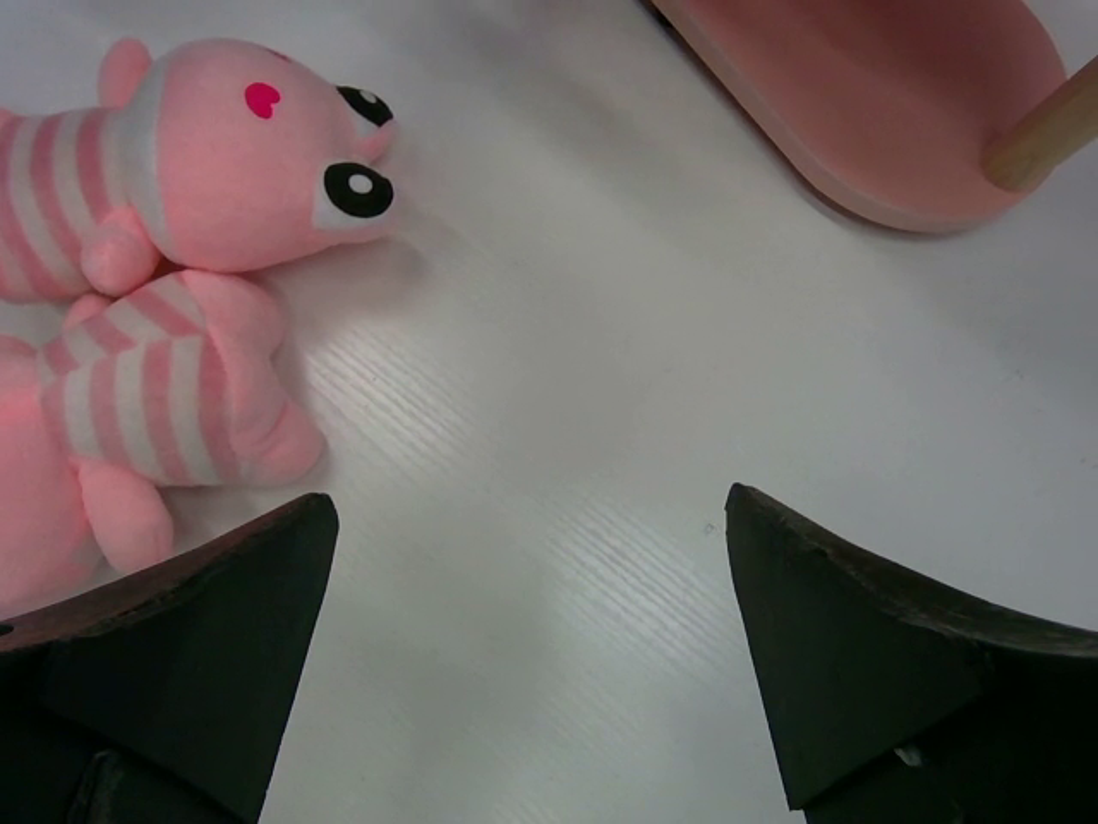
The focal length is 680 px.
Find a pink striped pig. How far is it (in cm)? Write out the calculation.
Position in the image: (223, 158)
Edges: (196, 42), (196, 266)
Apparent size = 266 - 42 = 224 px
True size: about 9.0 cm
Depth = focal length * true size / apparent size = 680 * 9.0 / 224 = 27.3 cm
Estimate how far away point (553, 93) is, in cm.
37.7
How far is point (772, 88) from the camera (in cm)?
35.9
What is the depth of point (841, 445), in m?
0.347
